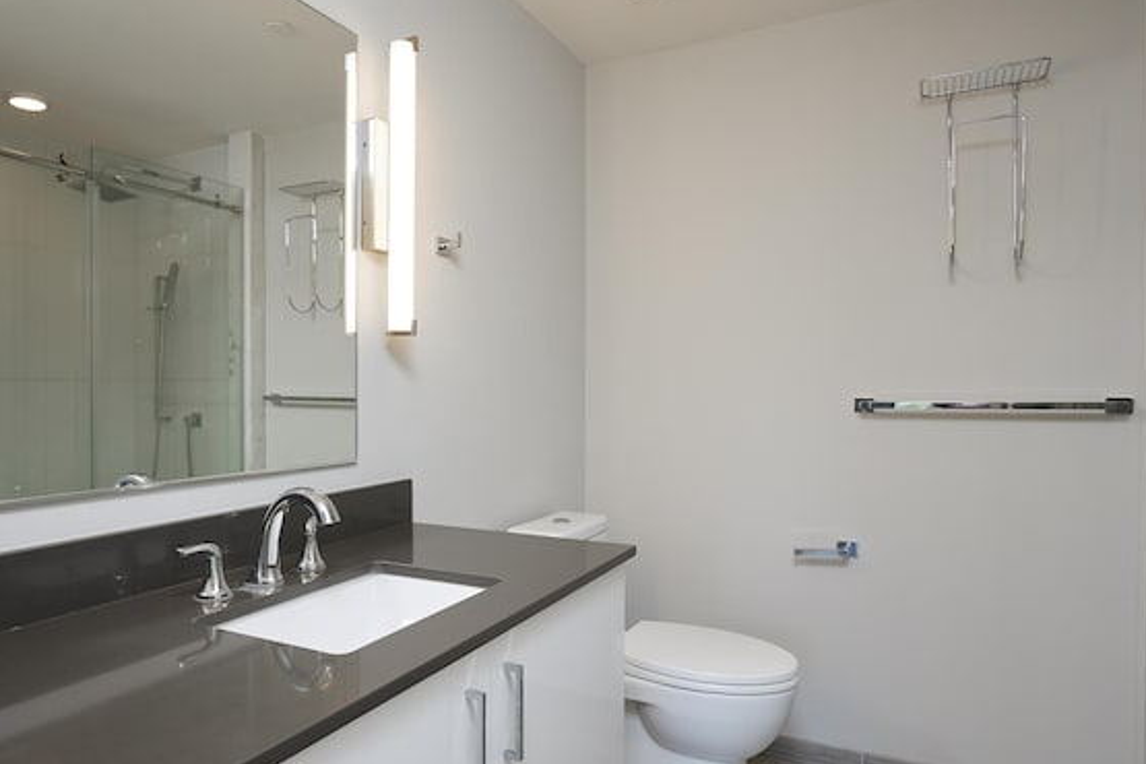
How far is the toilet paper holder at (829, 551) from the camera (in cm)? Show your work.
Endpoints: (792, 551), (859, 551)
Physical span ≈ 21.5 cm
Span in the image = 859 - 792 = 67 px
Focal length ≈ 770 px
Depth = focal length × physical span / span in the image = 770 × 21.5 / 67 = 247.1 cm
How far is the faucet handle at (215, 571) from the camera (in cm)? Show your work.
Endpoints: (200, 542), (214, 603)
Physical span ≈ 10.2 cm
Span in the image = √((214 - 200)² + (603 - 542)²) = 63 px
Depth = focal length × physical span / span in the image = 770 × 10.2 / 63 = 124.7 cm
